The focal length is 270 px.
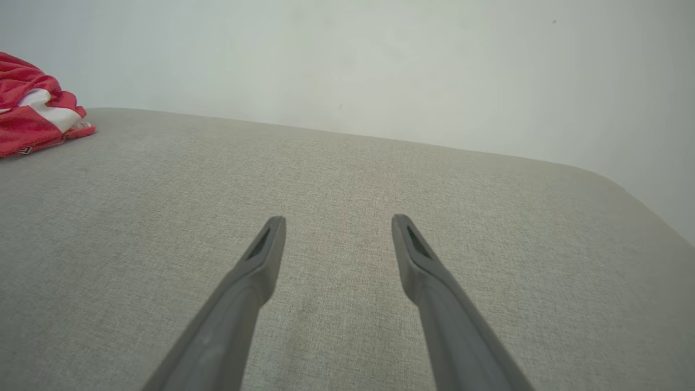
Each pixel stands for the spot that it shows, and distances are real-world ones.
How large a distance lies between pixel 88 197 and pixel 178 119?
25.2 centimetres

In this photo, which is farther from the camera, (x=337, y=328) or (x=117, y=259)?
(x=117, y=259)

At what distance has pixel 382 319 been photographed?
0.181m

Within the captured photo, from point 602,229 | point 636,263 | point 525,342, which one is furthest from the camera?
point 602,229

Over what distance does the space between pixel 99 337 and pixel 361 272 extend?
181mm

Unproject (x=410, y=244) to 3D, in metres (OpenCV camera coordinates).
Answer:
(0.022, 0.010, 0.092)

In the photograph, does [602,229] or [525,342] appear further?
[602,229]

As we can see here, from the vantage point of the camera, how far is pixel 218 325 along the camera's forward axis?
0.218 feet

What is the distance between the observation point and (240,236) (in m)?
0.228

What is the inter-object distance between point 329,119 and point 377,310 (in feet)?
1.778

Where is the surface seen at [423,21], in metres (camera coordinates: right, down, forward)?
(0.147, -0.374, 0.498)

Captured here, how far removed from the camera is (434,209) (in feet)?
0.890

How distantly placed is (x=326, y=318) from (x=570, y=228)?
0.878 feet

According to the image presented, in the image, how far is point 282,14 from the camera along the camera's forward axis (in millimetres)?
530

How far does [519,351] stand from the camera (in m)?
0.168

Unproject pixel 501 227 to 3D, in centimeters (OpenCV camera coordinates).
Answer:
(15.2, 1.2, 25.8)

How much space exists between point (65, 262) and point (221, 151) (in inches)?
7.71

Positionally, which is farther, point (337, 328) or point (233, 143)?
point (233, 143)

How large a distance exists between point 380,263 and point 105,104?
93.8 centimetres

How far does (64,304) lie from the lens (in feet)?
0.577

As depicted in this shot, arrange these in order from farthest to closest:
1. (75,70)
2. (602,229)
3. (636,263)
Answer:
1. (75,70)
2. (602,229)
3. (636,263)

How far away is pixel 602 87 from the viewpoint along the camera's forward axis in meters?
0.498

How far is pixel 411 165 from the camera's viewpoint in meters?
0.348
